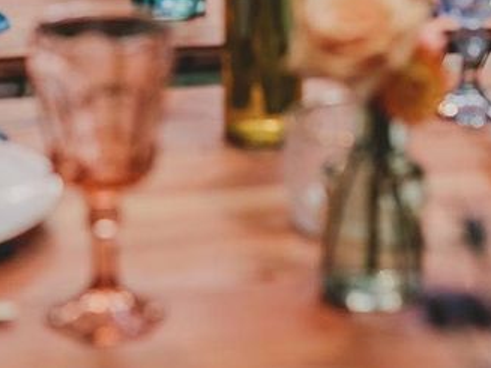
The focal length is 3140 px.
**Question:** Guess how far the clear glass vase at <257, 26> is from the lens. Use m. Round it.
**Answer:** I'd say 2.21 m.

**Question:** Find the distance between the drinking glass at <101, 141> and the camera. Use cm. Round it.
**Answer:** About 186 cm.

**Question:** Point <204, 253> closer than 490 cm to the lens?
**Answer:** Yes

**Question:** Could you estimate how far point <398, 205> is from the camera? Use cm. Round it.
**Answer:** It's roughly 193 cm from the lens.

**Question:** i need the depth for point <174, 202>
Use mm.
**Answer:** 2108 mm or so.

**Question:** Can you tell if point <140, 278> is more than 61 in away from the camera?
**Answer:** Yes

